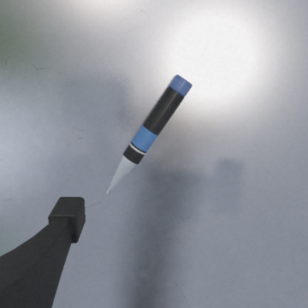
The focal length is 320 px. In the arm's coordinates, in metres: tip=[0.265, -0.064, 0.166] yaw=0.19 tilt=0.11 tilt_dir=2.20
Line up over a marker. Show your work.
Marker: pixel (151, 127)
Going straight down, the gripper lands at: (182, 144)
Offset right in the image: about -0.025 m
Offset up in the image: about 0.015 m
Image right, in the arm's axes = (cos(yaw), sin(yaw)) = (cos(0.19), sin(0.19)) = (0.982, 0.189)
Image up, in the arm's axes = (-sin(yaw), cos(yaw)) = (-0.189, 0.982)
Move = offset right * image right + offset up * image up = -0.025 * (0.982, 0.189) + 0.015 * (-0.189, 0.982) = (-0.027, 0.010) m
Target = tip + move = (0.265, -0.064) + (-0.027, 0.010) = (0.238, -0.054) m
Length of the move = sqrt((-0.027)^2 + 0.010^2) = 0.029 m
Lined up before the move (within 0.02 m)? 0.029 >= 0.02, so no
